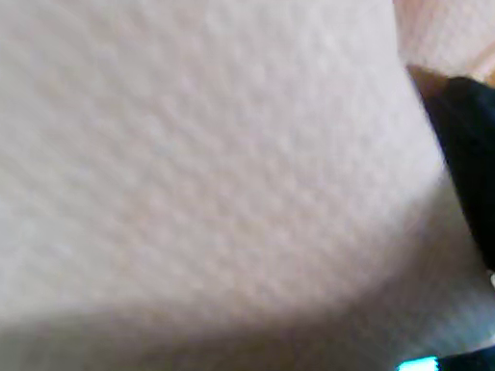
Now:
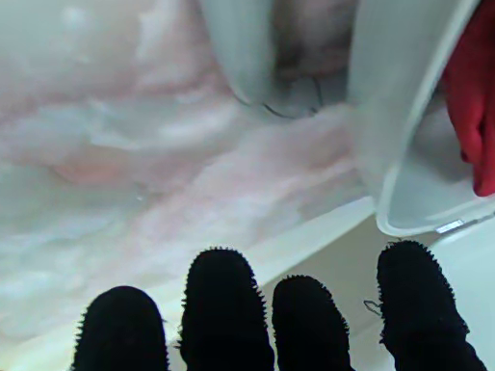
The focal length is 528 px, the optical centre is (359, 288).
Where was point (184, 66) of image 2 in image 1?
out of view
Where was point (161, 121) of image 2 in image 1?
out of view
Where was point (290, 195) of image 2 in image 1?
out of view
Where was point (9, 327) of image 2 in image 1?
out of view
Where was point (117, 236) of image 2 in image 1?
out of view
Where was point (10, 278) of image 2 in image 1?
out of view
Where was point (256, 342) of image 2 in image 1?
on the gripper
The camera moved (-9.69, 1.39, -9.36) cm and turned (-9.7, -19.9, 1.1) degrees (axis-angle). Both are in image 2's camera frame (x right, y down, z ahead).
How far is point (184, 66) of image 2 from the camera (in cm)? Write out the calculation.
Match in image 1: out of view, so can't triangulate
Depth by eye ≈ 17.9 cm
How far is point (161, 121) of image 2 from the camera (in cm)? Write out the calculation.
Match in image 1: out of view, so can't triangulate
Depth by eye ≈ 20.1 cm
